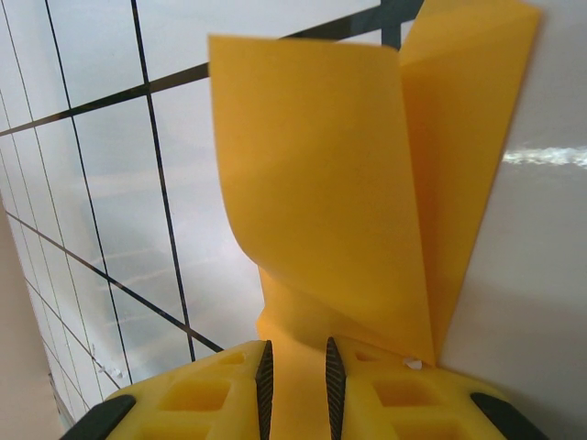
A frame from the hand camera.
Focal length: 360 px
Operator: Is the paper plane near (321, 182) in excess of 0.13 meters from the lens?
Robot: no
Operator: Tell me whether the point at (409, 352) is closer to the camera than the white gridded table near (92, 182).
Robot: yes
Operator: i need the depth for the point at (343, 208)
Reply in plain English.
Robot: The point at (343, 208) is at a depth of 7.5 centimeters.
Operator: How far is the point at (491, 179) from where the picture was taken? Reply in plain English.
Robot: The point at (491, 179) is at a depth of 5.8 centimeters.
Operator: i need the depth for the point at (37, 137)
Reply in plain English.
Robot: From the viewpoint of this photo, the point at (37, 137) is 27.3 centimeters away.
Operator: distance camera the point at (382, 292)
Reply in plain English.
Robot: Along the camera's viewing axis, the point at (382, 292) is 7.6 centimeters out.
